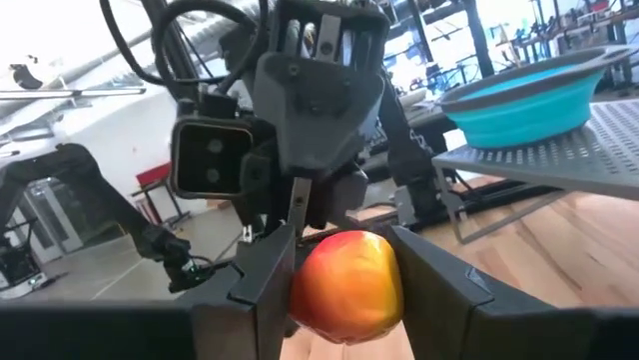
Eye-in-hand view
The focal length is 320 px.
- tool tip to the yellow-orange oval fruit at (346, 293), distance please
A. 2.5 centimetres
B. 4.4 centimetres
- A. 2.5 centimetres
